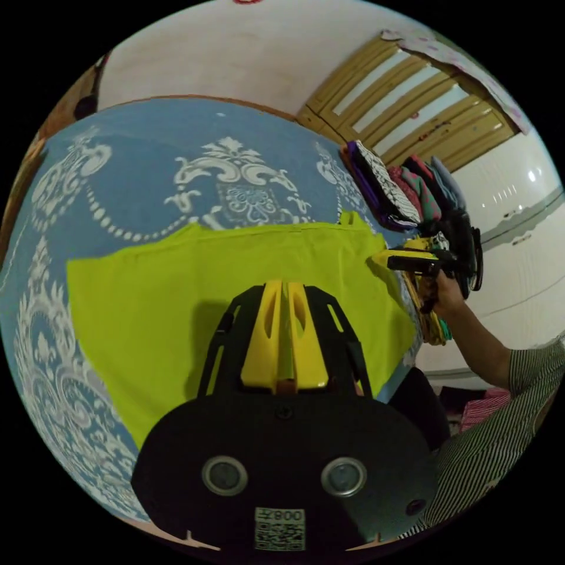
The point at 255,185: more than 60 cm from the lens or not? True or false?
false
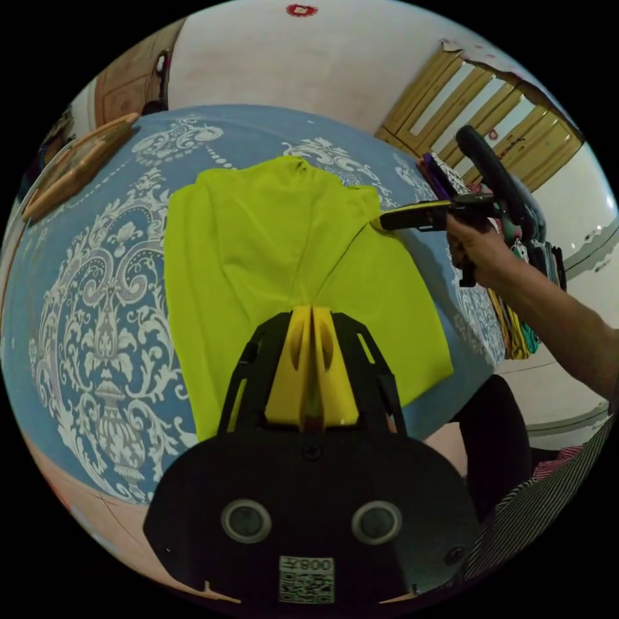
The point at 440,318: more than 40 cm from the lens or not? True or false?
false
